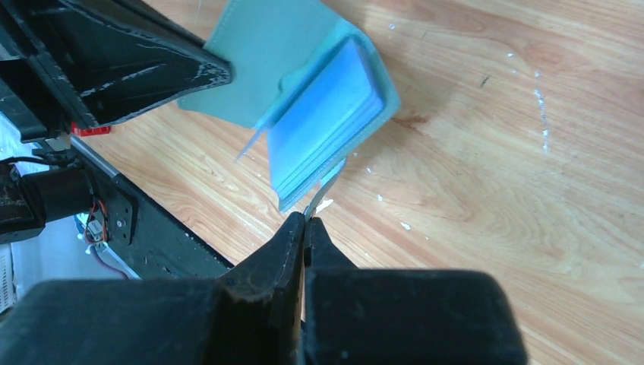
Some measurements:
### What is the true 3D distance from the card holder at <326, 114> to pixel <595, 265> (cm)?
Around 16.8 cm.

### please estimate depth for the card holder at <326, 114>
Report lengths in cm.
Around 18.6 cm.

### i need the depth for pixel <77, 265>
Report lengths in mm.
Around 530 mm.

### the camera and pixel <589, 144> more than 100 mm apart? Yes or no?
Yes.

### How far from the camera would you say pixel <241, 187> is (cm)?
Around 29.9 cm.

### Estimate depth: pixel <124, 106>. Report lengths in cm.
Around 18.1 cm.

